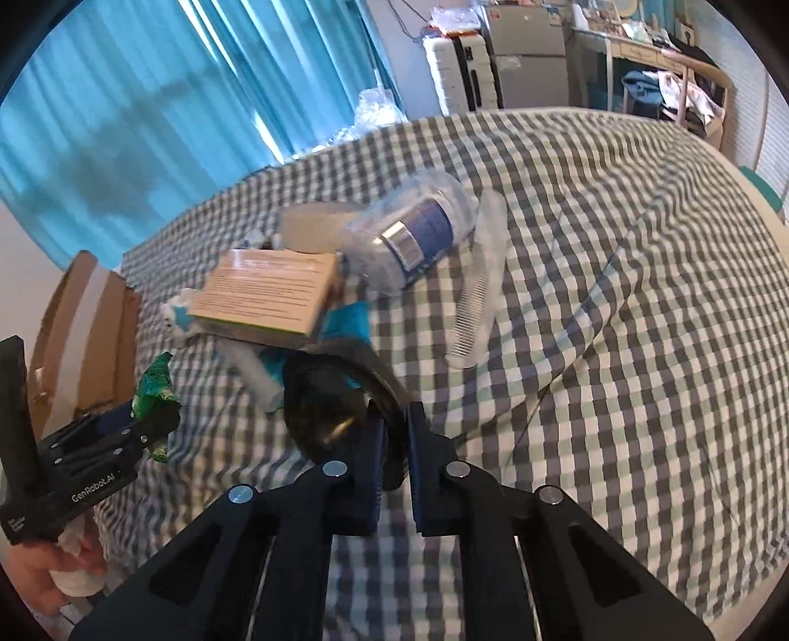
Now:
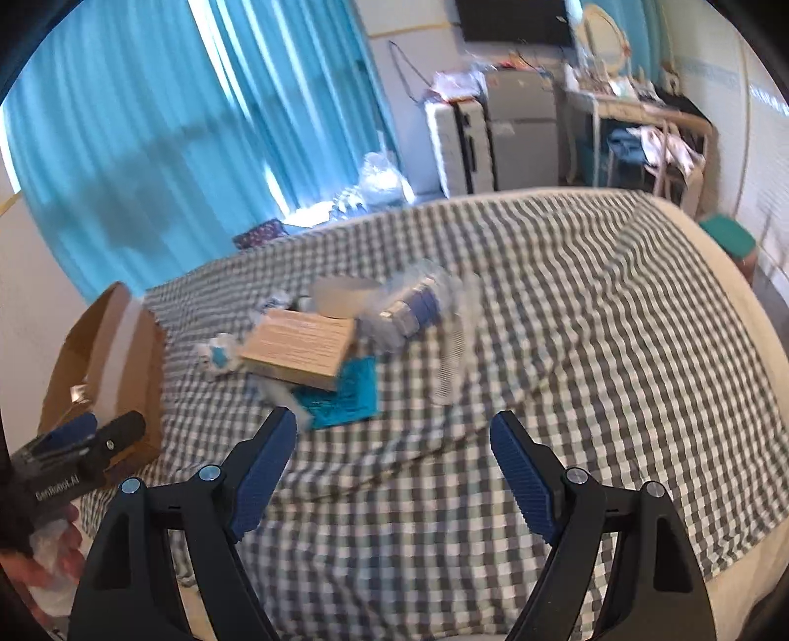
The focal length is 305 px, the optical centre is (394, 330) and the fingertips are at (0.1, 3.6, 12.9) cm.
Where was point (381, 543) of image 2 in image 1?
[381, 563]
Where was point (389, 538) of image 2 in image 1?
[392, 557]
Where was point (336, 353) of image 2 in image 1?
[310, 300]
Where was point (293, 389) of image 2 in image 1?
[261, 352]
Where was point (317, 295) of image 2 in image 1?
[288, 225]
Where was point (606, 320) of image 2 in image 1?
[666, 259]
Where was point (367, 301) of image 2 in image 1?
[353, 227]
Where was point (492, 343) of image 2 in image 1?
[526, 281]
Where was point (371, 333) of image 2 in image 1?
[362, 271]
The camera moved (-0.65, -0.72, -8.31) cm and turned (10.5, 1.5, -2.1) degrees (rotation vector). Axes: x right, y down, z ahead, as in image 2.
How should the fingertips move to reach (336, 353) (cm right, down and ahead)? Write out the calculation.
Same point in image 1: (310, 300)
Lens distortion: small
With the camera's turn undone = (310, 300) rotated by (-10.5, -1.5, 2.1) degrees = (302, 353)
Disparity in x = 302 - 336 = -34 px
Pixels from centre = 302 - 394 = -92 px
Depth = (focal length * move right - pixels from centre * move ahead) / disparity = (305 * (-0.65) - (-92) * (-8.31)) / (-34) = (-198.25 - 764.52) / (-34) = -962.77 / (-34) = 28.3 cm
Right of the camera = (x - centre x) * depth / focal length = (336 - 394) * 28.3 / 305 = -5.4 cm
Down from the camera = (y - centre y) * depth / focal length = (353 - 330) * 28.3 / 305 = 2.1 cm
Offset = (right, down, depth) - fingertips = (-5.4, 2.1, 28.3) - (0.1, 3.6, 12.9) = (-5.5, -1.5, 15.4) cm
Would the fingertips close on that exact spot? no
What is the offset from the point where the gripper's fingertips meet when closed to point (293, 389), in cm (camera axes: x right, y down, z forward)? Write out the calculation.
Same point in image 1: (261, 352)
Lens distortion: small
With the camera's turn undone = (261, 352) rotated by (-10.5, -1.5, 2.1) degrees = (245, 405)
Disparity in x = 245 - 293 = -48 px
Pixels from centre = 245 - 394 = -149 px
Depth = (focal length * move right - pixels from centre * move ahead) / disparity = (305 * (-0.65) - (-149) * (-8.31)) / (-48) = (-198.25 - 1238.19) / (-48) = -1436.44 / (-48) = 29.9 cm
Right of the camera ≈ -10.5 cm
Down from the camera ≈ 6.1 cm
Offset = (right, down, depth) - fingertips = (-10.5, 6.1, 29.9) - (0.1, 3.6, 12.9) = (-10.6, 2.5, 17.0) cm
Would the fingertips close on that exact spot? no
